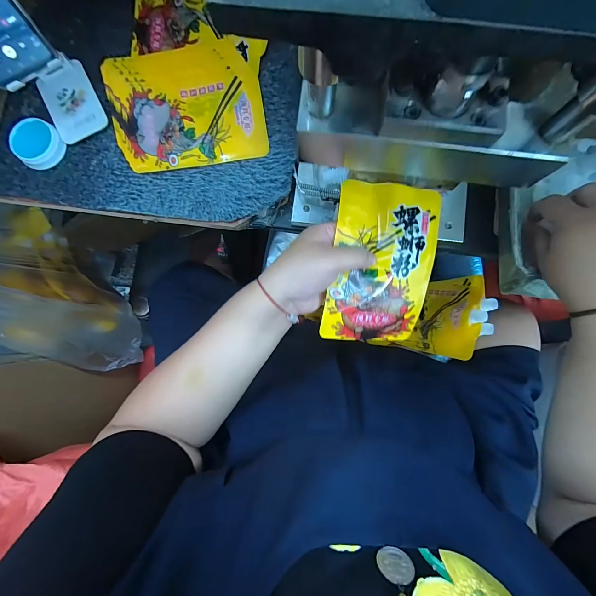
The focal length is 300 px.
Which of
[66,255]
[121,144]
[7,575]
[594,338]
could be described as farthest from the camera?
[66,255]

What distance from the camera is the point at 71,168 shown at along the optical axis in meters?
0.393

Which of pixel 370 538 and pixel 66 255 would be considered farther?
pixel 66 255

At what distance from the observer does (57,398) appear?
59.8cm

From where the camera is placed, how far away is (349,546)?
21.1 centimetres

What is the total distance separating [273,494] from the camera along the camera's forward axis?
231 millimetres

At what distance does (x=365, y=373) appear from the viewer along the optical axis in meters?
0.408

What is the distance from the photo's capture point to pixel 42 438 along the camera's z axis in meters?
0.561

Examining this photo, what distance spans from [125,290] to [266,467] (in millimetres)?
955

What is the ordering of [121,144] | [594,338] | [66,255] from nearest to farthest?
[594,338], [121,144], [66,255]

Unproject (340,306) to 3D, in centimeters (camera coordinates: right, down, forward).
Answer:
(4.6, 1.0, 32.8)

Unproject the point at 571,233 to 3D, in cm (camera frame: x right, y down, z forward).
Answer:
(26.8, -6.3, 29.5)

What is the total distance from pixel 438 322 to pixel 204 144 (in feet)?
1.529

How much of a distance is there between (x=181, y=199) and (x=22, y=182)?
20.9cm

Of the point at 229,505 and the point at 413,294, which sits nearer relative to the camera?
the point at 229,505

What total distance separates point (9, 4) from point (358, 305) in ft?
1.486

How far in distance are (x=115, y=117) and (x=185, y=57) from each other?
0.399ft

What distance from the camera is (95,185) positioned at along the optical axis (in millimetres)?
394

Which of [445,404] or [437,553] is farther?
[445,404]

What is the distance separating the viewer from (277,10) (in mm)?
114

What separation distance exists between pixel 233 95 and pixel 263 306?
11.53 inches

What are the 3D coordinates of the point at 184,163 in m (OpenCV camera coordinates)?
(-0.148, -0.175, 0.392)

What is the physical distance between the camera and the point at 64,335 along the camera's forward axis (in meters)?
0.639
